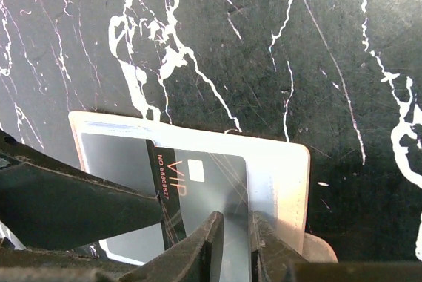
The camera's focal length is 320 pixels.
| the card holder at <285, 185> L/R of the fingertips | right |
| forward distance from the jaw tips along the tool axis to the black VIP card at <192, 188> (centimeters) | 2.0 |
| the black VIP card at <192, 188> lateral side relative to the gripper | left |
